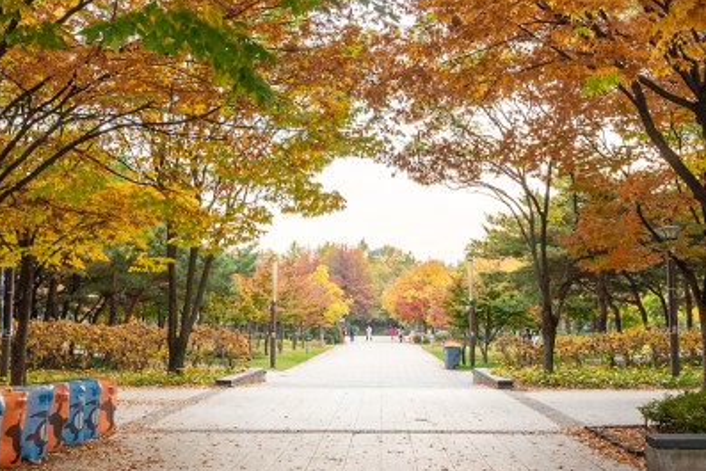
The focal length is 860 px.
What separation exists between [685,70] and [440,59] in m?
2.95

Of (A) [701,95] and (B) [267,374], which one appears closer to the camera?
(A) [701,95]

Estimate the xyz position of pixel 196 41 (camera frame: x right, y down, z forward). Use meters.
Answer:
(-1.05, -1.31, 5.71)

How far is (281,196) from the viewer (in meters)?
15.6

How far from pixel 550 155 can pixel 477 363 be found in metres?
20.0

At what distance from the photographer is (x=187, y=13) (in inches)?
229

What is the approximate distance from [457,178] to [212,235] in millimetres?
6419

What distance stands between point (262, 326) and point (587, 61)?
2027 inches

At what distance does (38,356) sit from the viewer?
26191 mm

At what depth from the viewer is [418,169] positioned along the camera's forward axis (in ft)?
63.8

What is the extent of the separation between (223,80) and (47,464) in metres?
5.82

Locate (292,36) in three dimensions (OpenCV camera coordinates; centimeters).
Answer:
(-80, -265, 1122)

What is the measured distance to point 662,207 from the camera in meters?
16.9

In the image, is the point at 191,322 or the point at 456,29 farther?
the point at 191,322

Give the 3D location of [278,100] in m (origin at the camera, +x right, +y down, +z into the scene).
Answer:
(-0.62, -1.14, 7.10)

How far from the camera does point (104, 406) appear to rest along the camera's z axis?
1228cm

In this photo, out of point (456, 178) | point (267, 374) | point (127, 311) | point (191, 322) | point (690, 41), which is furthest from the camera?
point (127, 311)

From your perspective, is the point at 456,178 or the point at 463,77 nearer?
the point at 463,77

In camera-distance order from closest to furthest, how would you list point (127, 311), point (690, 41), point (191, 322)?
point (690, 41) → point (191, 322) → point (127, 311)

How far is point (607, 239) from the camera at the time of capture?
17.8 meters

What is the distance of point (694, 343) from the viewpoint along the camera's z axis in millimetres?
31506

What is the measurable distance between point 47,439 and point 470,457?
16.4 ft

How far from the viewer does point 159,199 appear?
1293 cm
